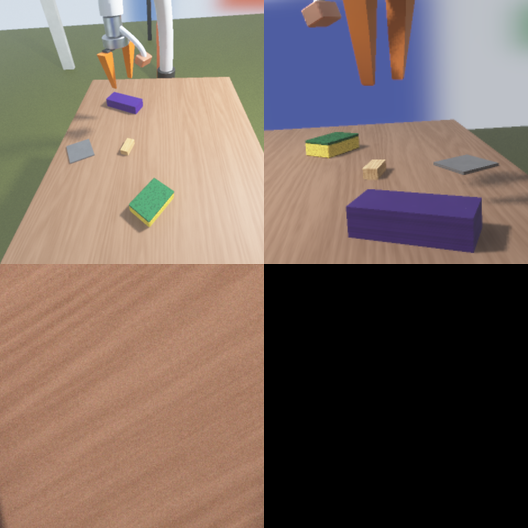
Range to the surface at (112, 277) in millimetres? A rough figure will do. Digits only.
242
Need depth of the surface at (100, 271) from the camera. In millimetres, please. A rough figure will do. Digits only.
240
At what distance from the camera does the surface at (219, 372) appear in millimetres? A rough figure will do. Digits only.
268
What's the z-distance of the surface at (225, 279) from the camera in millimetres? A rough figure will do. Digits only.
252
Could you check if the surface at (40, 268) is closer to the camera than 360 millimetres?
yes
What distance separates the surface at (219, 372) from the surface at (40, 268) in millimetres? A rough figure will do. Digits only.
93
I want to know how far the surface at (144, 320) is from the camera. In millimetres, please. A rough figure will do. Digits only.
252
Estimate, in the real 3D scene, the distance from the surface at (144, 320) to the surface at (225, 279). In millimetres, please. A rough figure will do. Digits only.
38
